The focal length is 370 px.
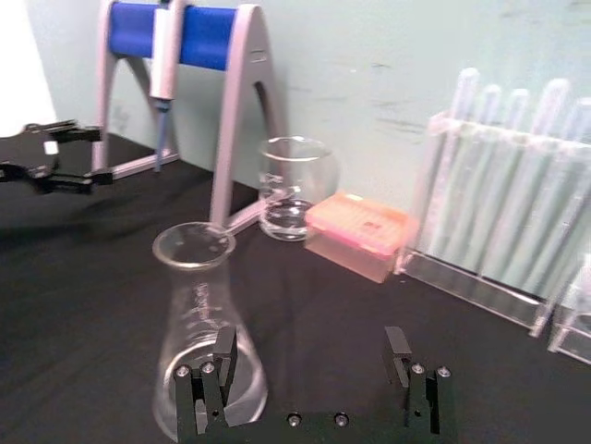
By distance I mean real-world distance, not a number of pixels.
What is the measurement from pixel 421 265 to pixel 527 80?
0.736ft

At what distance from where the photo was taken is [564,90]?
1.072ft

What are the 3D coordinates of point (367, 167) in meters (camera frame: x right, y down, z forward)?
(0.098, -0.072, 0.485)

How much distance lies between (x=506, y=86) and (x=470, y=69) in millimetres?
39

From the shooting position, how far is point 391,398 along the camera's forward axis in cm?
29.4

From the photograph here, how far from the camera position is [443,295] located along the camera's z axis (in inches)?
16.03

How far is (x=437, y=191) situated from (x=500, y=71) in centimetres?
14.1

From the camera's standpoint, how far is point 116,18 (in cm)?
52.7

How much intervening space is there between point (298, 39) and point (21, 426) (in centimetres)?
48.4

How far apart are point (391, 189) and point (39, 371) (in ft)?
1.364

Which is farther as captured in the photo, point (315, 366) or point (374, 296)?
point (374, 296)

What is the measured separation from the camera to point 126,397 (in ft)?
0.922

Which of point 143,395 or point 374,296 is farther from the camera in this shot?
point 374,296

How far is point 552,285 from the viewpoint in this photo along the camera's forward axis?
1.306ft

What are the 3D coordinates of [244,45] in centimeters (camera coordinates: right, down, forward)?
(-5.4, -19.5, 39.9)

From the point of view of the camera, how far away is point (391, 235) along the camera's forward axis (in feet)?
1.373

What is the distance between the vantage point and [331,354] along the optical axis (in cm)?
33.0

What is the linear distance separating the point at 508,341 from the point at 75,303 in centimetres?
43.1

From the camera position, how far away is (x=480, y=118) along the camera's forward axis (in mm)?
376

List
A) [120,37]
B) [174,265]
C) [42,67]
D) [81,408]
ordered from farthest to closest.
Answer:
[42,67] → [120,37] → [81,408] → [174,265]

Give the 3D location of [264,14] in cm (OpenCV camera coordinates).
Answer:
(-3.9, -28.1, 48.8)

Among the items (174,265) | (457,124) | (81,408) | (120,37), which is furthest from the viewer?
(120,37)

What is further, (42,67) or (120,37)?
(42,67)
